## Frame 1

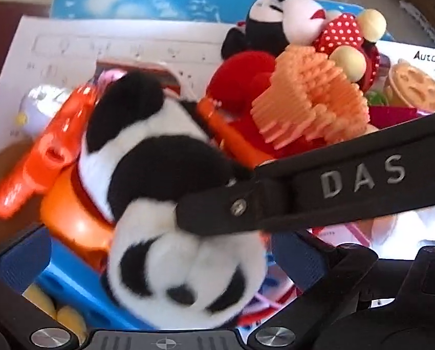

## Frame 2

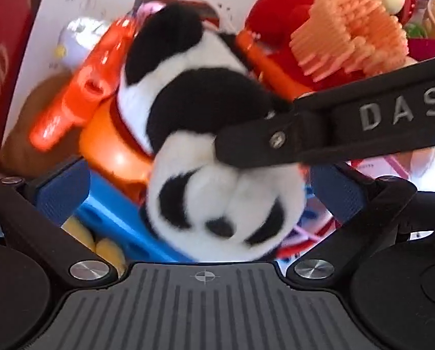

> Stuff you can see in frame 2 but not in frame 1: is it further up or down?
down
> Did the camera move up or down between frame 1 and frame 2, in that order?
down
